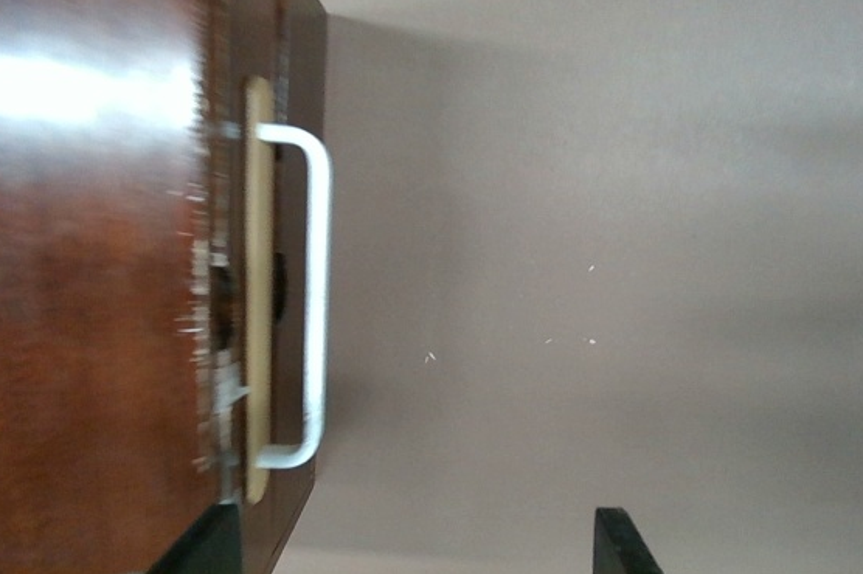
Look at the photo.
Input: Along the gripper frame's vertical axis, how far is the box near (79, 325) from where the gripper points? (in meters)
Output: 0.052 m up
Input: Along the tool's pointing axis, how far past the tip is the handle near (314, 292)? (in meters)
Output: 0.122 m
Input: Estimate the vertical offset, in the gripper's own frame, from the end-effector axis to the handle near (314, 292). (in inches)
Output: 2.4 in up
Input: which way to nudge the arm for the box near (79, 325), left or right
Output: left
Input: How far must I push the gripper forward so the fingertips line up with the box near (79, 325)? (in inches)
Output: 2.8 in
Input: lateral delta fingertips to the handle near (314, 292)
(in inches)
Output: 2.2 in left
